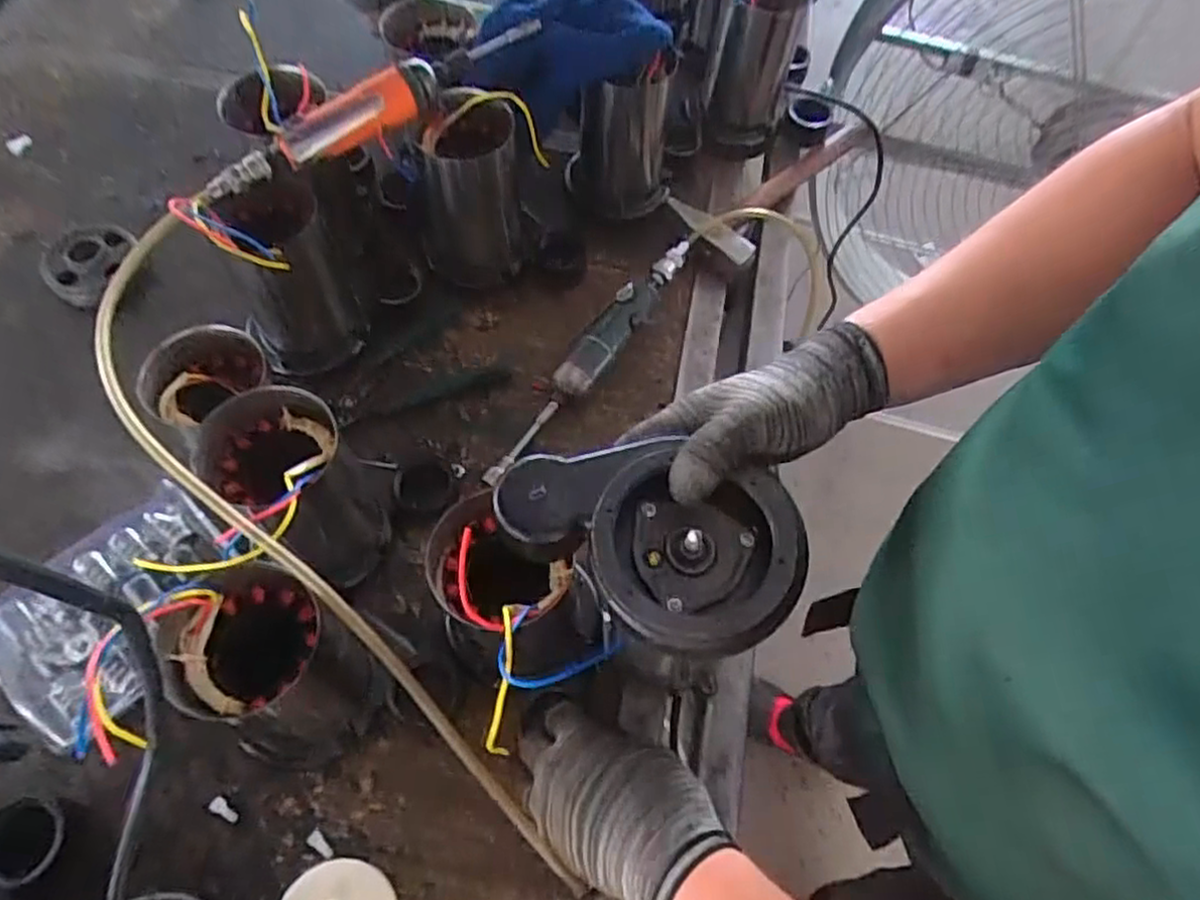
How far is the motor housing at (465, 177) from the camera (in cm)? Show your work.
Edges: (463, 88), (476, 290)
Real span across the line of sight: about 20.0 cm
Span in the image = sqrt((476 - 463)^2 + (290 - 88)^2) = 202 px
Focal length: about 730 px
Depth = focal length * real span / span in the image = 730 * 20.0 / 202 = 72.3 cm
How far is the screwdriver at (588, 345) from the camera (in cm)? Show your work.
Edges: (686, 237), (487, 485)
Real span across the line of sight: about 31.1 cm
Span in the image = sqrt((686 - 487)^2 + (485 - 237)^2) = 318 px
Depth = focal length * real span / span in the image = 730 * 31.1 / 318 = 71.4 cm
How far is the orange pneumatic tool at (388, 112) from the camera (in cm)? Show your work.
Edges: (206, 184), (541, 28)
Real span across the line of sight: about 31.0 cm
Span in the image = sqrt((541 - 206)^2 + (184 - 28)^2) = 370 px
Depth = focal length * real span / span in the image = 730 * 31.0 / 370 = 61.2 cm
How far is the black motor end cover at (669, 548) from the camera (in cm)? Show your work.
Edges: (499, 480), (800, 595)
Real span across the line of sight: about 17.8 cm
Span in the image = sqrt((800 - 499)^2 + (595 - 480)^2) = 322 px
Depth = focal length * real span / span in the image = 730 * 17.8 / 322 = 40.4 cm
